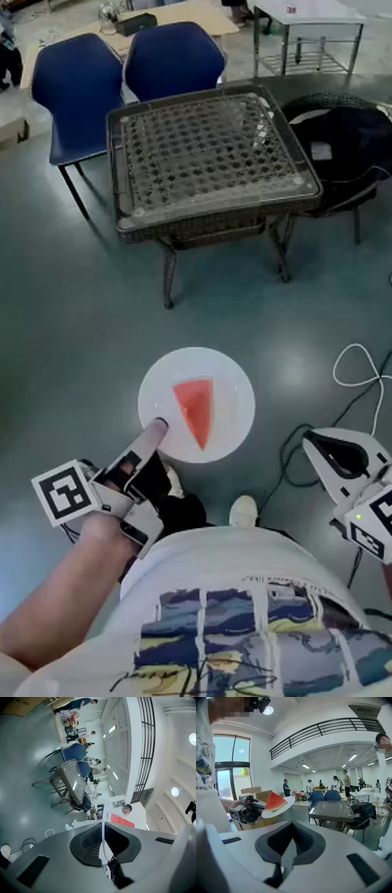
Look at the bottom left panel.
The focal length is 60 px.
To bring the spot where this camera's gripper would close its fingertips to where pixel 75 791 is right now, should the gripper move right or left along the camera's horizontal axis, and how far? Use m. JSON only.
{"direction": "left", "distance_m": 0.324}

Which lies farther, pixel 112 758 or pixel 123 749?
pixel 112 758

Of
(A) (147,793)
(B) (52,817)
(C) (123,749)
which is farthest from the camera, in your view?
(A) (147,793)

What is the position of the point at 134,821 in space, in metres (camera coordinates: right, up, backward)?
(2.115, -1.587, -2.797)

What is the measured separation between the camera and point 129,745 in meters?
1.483

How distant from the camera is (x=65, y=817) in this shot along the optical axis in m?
1.259

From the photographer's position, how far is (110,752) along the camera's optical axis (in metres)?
4.398

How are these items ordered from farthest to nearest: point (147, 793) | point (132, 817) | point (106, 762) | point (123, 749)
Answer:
point (106, 762) > point (147, 793) > point (132, 817) > point (123, 749)

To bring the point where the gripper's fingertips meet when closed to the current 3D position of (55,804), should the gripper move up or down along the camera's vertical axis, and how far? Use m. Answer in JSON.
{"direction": "down", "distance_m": 0.135}

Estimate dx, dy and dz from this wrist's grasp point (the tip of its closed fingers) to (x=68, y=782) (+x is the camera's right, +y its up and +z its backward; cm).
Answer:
(-35.2, 18.8, -51.0)

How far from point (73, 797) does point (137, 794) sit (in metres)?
3.877

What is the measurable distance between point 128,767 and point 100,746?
4.953m

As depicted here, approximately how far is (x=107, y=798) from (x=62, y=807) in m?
2.469

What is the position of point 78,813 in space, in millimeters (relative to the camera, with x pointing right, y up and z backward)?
(-703, -658, -1962)

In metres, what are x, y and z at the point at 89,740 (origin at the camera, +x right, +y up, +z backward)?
(-0.954, 5.385, -4.465)

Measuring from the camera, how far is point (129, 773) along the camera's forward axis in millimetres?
2177

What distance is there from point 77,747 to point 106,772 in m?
6.347

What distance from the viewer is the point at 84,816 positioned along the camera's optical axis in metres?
2.360

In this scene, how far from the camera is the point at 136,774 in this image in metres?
2.124

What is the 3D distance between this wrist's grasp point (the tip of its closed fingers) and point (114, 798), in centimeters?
330.7

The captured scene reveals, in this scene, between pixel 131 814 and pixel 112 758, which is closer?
pixel 131 814

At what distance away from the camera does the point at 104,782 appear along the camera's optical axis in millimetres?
7649

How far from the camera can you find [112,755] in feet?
13.299

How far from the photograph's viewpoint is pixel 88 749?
5.085 meters

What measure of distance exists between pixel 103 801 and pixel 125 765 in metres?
2.304

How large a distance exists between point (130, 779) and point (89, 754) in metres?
5.371

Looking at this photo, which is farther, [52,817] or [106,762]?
[106,762]
